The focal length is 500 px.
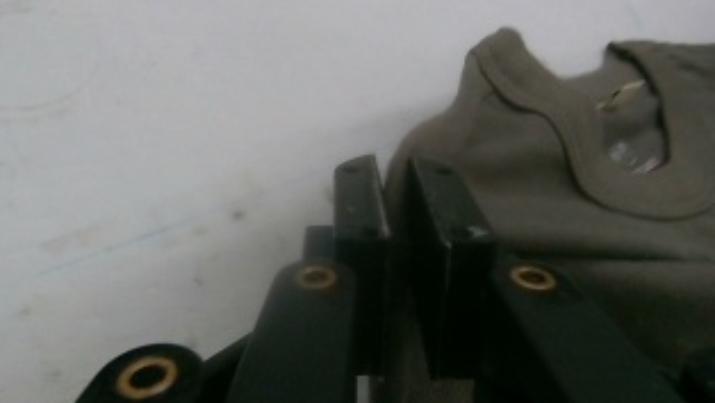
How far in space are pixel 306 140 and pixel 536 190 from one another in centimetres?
8.9

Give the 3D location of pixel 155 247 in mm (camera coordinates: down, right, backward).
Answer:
(14, -62, -151)

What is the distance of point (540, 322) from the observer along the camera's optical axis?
66 mm

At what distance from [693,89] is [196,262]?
0.233m

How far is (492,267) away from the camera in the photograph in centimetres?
7.8

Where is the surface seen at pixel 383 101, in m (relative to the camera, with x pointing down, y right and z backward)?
(-0.040, 0.010, -0.197)

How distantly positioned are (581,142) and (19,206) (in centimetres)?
20.3

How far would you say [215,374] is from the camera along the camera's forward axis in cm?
6.2

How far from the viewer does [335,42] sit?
20.8 centimetres

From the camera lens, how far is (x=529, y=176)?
0.627 ft

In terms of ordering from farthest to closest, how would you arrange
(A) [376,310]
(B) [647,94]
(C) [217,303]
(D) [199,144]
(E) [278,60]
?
(B) [647,94] → (E) [278,60] → (D) [199,144] → (C) [217,303] → (A) [376,310]

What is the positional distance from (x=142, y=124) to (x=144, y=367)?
130mm

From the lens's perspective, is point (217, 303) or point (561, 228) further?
point (561, 228)

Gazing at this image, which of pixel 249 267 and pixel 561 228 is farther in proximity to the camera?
pixel 561 228

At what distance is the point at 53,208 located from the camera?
0.494ft

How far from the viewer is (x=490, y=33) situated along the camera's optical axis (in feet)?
0.750

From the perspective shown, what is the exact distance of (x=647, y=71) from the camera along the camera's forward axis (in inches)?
9.10
